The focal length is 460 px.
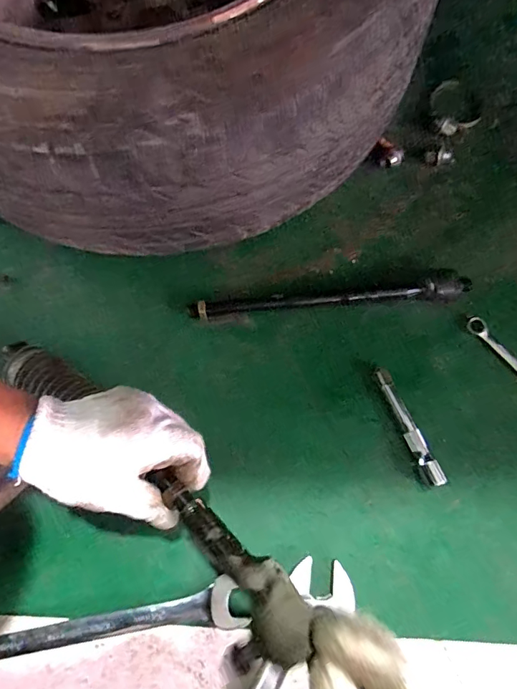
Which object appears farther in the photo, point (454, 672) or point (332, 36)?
point (454, 672)

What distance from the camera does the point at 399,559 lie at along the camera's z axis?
1.443 ft

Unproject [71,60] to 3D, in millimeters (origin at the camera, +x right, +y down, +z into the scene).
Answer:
(-142, -215, 347)

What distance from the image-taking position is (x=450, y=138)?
1.801 feet

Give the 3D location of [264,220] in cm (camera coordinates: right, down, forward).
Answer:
(0.6, -12.7, 47.3)

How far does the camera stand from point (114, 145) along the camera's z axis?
342 millimetres

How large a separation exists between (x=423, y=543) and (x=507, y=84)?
1.838 ft

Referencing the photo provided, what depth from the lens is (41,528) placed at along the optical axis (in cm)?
46.0

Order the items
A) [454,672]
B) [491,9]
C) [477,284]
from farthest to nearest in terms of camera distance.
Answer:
[491,9]
[477,284]
[454,672]

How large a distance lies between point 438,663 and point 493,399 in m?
0.252

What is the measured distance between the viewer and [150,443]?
1.049ft

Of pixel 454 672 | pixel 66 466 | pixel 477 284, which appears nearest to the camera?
pixel 66 466

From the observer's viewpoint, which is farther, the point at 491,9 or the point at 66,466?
the point at 491,9

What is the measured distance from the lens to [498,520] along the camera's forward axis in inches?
17.37

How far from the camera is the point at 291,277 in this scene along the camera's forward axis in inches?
20.37

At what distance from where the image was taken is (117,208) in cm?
40.1

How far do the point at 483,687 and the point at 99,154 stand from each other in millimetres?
556

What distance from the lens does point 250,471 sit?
0.473 m

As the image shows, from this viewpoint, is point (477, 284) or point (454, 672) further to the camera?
point (477, 284)

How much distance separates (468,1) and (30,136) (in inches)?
24.35

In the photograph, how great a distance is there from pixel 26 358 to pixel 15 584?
22.2 centimetres

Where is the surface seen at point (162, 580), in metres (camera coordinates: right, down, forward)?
(-0.091, 0.226, 0.438)

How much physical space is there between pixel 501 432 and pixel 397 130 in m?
0.360
